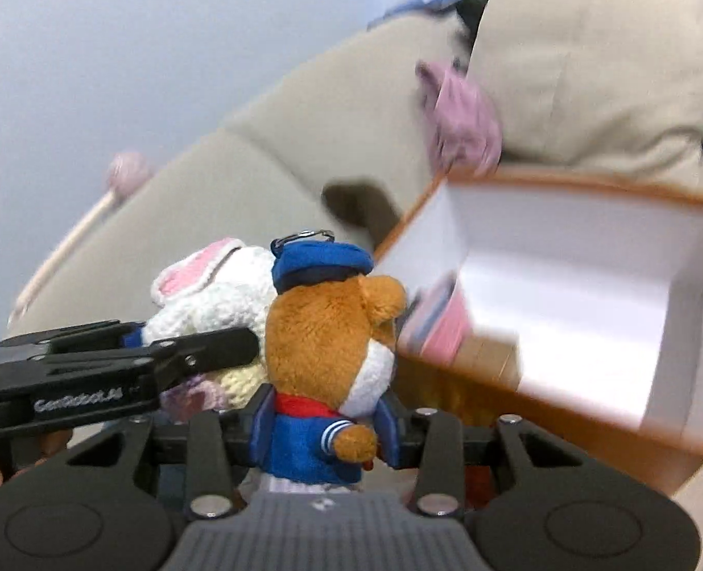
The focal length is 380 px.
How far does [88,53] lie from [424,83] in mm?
603

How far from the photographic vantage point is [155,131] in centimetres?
60.1

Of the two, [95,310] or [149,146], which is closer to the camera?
[95,310]

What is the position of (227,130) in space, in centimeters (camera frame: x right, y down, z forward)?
(-17.8, -23.0, 51.7)

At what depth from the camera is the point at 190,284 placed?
0.552 ft

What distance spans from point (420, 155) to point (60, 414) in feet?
2.065

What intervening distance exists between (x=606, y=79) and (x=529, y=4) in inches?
8.47

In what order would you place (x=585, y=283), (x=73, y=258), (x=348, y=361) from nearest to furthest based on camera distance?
(x=348, y=361)
(x=585, y=283)
(x=73, y=258)

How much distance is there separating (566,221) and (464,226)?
0.129 meters

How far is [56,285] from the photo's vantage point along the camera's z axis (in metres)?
0.380

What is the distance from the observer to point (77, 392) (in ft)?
0.285

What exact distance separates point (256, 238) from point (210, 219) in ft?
0.212

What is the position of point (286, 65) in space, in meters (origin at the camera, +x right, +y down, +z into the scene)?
(-0.136, -0.489, 0.750)

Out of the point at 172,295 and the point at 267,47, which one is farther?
the point at 267,47

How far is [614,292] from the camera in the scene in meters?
0.330

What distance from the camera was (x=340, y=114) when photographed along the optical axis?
565mm

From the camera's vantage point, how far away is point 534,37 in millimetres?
480

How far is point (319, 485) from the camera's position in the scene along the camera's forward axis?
10.5cm

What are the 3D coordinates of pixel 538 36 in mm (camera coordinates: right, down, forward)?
(307, -401, 474)

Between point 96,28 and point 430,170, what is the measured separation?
67.0 cm

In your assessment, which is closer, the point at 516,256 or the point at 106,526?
the point at 106,526

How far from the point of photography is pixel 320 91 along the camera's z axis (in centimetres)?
56.5

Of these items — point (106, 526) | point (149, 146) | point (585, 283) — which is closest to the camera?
point (106, 526)
